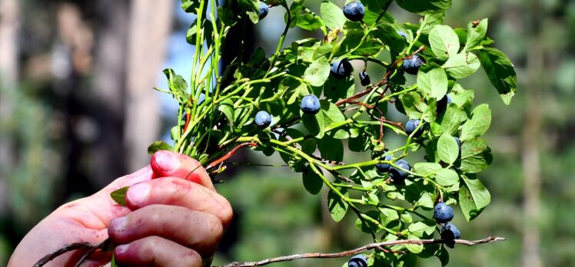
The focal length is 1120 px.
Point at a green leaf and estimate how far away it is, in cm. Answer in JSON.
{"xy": [500, 72], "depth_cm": 55.6}
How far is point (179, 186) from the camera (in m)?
0.54
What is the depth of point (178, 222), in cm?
53.8
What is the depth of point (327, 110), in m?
0.54
